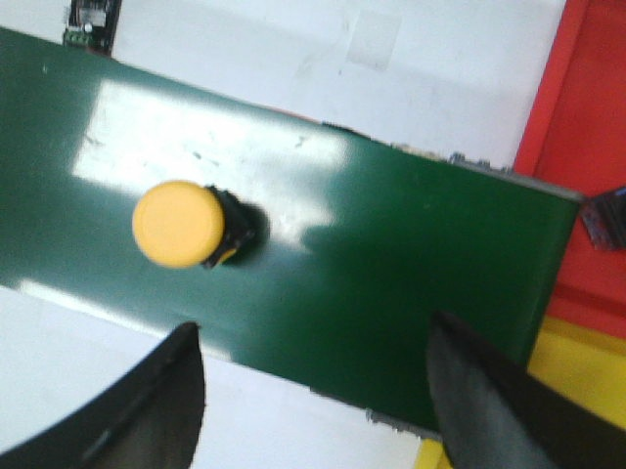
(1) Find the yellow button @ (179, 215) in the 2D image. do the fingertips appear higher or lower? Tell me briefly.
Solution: The fingertips are lower in the 2D image.
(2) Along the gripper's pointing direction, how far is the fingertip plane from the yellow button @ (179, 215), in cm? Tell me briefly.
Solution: 10.6 cm ahead.
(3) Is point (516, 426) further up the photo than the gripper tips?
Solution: No.
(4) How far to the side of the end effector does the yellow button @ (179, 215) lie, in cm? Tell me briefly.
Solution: It's 6.1 cm to the left.
